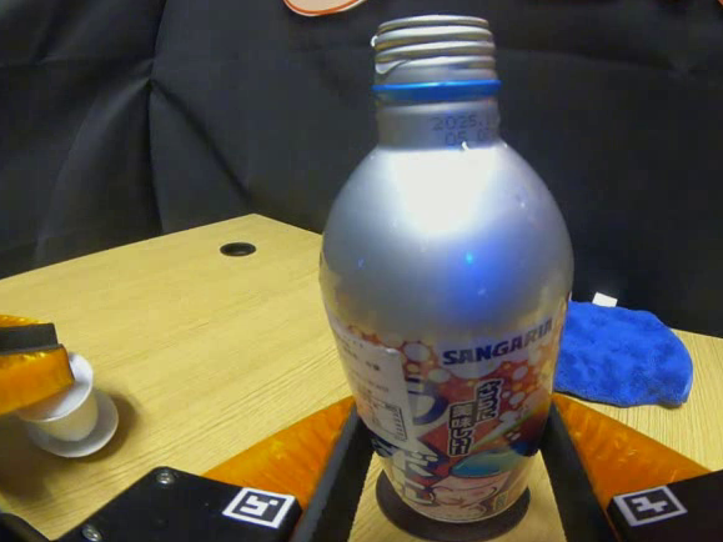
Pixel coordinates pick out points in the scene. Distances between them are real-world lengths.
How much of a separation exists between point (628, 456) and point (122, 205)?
1079mm

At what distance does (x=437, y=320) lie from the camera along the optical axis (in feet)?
0.237

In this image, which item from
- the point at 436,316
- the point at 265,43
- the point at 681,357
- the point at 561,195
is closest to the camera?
the point at 436,316

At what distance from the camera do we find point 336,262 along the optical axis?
0.276ft

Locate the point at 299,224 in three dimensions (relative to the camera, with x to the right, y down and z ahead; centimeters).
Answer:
(-11.3, -9.1, 70.6)

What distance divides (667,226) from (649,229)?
0.78 inches

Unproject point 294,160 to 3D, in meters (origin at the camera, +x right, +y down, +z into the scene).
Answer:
(-0.116, -0.200, 0.631)

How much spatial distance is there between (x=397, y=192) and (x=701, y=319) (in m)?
0.453

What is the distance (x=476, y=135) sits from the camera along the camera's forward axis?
2.89 inches

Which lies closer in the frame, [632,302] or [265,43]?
[632,302]

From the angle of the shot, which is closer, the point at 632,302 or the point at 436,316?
the point at 436,316

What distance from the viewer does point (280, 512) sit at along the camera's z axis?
74 millimetres

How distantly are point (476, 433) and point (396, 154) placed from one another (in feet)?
0.254

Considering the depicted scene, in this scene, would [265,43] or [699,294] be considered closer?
[699,294]

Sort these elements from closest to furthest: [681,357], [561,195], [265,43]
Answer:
[681,357]
[561,195]
[265,43]

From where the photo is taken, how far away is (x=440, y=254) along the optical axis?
7.1cm

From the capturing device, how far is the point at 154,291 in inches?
18.98

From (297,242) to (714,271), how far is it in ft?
1.930

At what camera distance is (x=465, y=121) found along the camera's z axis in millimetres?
72

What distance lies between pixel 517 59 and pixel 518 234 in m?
0.373

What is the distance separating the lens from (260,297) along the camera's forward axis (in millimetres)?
476

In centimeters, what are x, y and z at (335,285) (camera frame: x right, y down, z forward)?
(-0.6, 0.4, 8.5)

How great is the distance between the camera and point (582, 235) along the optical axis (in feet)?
1.258
